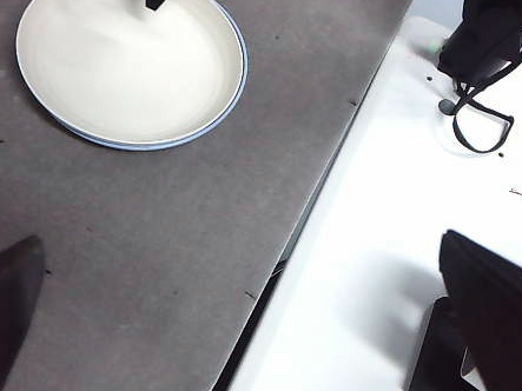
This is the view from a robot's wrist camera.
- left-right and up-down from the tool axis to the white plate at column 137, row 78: 0.103m to the left, 0.070m down.
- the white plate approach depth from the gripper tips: 0.385m.
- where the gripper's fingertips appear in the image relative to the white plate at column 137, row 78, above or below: Below.
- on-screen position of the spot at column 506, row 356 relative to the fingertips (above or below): Below.
